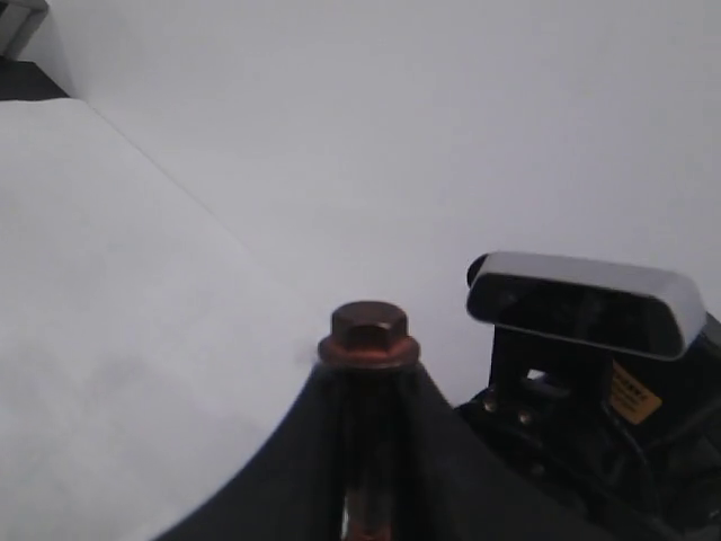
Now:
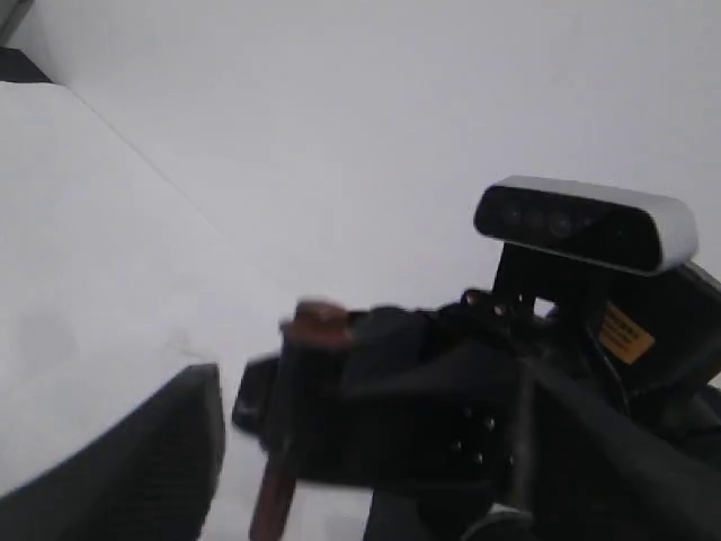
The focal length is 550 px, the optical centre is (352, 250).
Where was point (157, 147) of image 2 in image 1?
[180, 161]
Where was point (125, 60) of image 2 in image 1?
[147, 74]
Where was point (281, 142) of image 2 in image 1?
[309, 157]
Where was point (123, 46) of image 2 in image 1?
[145, 61]
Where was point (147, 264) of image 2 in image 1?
[182, 286]
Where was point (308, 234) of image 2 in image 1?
[336, 247]
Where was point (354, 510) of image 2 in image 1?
hidden
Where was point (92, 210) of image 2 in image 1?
[125, 233]
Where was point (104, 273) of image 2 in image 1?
[145, 301]
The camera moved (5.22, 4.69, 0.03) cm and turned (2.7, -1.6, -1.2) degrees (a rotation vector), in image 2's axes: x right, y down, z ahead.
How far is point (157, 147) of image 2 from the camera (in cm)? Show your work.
Same point in image 1: (180, 161)
Lens distortion: small
Corrected for the turn = (180, 161) rotated by (-2.7, 1.6, 1.2) degrees = (199, 185)
Parallax in x = 199 - 157 = 42 px
Pixels from centre = 199 - 352 = -153 px
Depth = (focal length * move right - pixels from centre * move ahead) / parallax = (550 * 5.22 - (-153) * 0.03) / 42 = (2871 - (-4.59)) / 42 = 2875.59 / 42 = 68.5 cm
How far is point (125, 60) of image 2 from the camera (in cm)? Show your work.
Same point in image 1: (147, 74)
Lens distortion: small
Corrected for the turn = (147, 74) rotated by (-2.7, 1.6, 1.2) degrees = (170, 100)
Parallax in x = 170 - 125 = 45 px
Pixels from centre = 170 - 352 = -182 px
Depth = (focal length * move right - pixels from centre * move ahead) / parallax = (550 * 5.22 - (-182) * 0.03) / 45 = (2871 - (-5.46)) / 45 = 2876.46 / 45 = 63.9 cm
